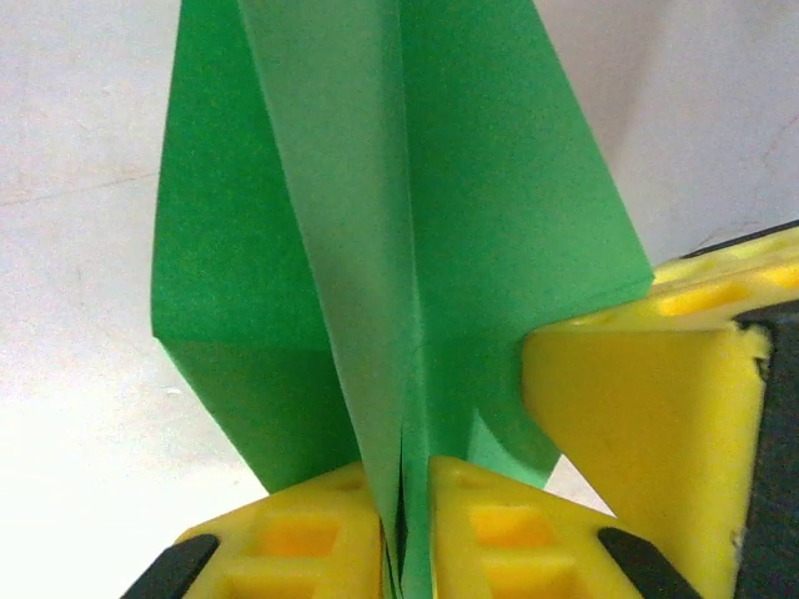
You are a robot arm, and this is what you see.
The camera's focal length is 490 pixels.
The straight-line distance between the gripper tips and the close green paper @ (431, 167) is 6.0 centimetres.
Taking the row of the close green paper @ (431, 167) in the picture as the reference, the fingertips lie below it.
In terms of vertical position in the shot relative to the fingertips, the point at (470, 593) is further down.
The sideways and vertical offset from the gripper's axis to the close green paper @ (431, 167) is 0.4 centimetres right and 5.4 centimetres up.
